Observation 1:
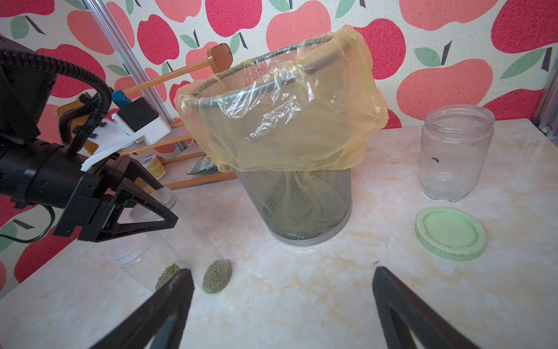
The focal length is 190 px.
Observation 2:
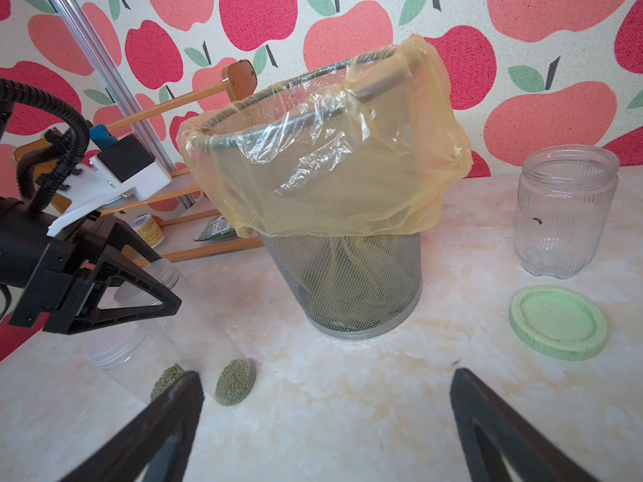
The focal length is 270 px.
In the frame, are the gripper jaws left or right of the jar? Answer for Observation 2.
left
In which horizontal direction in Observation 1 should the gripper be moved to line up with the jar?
right
